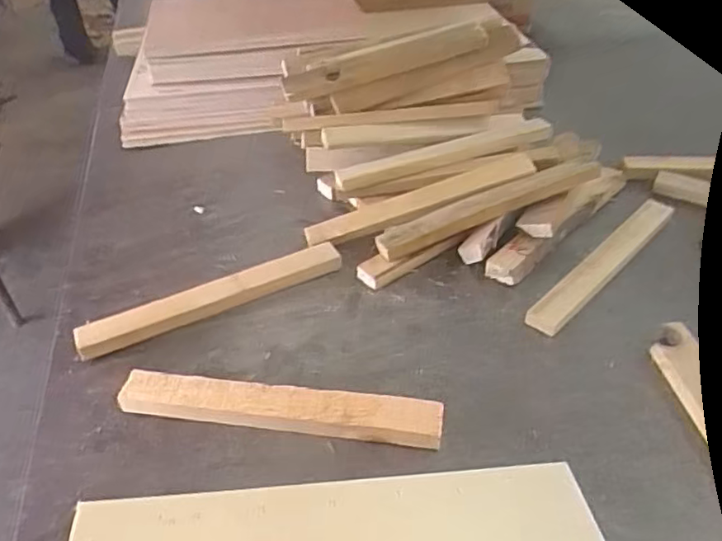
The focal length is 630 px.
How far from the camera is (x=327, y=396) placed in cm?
54.7

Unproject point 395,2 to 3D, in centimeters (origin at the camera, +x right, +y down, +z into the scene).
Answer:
(8.1, -62.8, 146.3)

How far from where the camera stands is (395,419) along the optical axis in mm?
528

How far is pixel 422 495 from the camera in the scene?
46.1 cm

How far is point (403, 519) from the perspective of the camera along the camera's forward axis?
0.44 metres

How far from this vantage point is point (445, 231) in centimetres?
72.4

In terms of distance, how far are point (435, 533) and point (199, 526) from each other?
163mm

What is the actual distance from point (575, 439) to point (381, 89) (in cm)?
54.7

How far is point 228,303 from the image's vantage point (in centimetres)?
67.3

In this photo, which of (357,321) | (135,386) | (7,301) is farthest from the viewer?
(7,301)

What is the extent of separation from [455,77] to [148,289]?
525 mm

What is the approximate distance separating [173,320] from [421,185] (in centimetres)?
34.3

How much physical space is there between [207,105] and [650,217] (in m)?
0.70

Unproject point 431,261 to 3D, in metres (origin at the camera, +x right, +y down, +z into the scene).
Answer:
(0.082, -0.011, 0.725)

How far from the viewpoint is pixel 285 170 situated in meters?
0.92

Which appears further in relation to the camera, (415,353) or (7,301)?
(7,301)

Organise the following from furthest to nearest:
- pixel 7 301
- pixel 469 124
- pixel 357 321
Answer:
pixel 7 301
pixel 469 124
pixel 357 321

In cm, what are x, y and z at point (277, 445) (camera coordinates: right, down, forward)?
(-7.1, 15.0, 53.6)

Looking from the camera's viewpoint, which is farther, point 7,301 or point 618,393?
point 7,301

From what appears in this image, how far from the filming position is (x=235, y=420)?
1.793 feet

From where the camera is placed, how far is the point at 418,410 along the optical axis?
0.53 meters

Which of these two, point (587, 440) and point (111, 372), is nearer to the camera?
point (587, 440)

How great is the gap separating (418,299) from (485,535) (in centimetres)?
29.0
